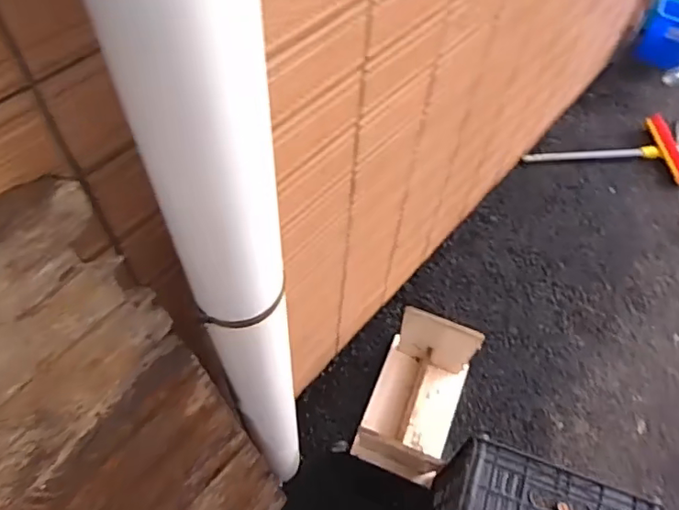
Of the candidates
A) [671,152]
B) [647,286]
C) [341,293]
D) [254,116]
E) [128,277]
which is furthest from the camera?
[671,152]

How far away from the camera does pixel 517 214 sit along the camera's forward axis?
177.5 centimetres

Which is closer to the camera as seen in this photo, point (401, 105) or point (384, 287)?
point (401, 105)

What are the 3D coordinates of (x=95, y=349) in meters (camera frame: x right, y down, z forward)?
(-0.239, 0.093, 0.536)

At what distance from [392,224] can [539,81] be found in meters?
0.621

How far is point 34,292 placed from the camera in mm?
445

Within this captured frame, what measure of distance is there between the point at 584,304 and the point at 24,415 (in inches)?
60.04

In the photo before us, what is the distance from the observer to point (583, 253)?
1.717 metres

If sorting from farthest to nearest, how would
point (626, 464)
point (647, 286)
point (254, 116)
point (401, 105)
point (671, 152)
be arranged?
point (671, 152), point (647, 286), point (626, 464), point (401, 105), point (254, 116)

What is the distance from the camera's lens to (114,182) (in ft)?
1.702

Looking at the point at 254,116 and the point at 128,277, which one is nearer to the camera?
the point at 254,116

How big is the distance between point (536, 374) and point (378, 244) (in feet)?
2.102

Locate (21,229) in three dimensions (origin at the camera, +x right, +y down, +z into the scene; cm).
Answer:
(-24.0, -1.9, 41.3)

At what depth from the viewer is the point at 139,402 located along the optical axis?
0.642 meters

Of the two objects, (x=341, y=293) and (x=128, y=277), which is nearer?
(x=128, y=277)

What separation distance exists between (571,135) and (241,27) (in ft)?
5.944

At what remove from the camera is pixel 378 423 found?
4.519 ft

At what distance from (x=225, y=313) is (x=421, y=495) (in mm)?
951

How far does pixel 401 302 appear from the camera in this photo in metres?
1.593

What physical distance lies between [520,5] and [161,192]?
886 mm

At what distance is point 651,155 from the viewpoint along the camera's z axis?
190.4 centimetres

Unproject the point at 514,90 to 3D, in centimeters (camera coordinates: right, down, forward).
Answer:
(42.9, -40.5, 134.4)

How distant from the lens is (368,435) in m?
1.231
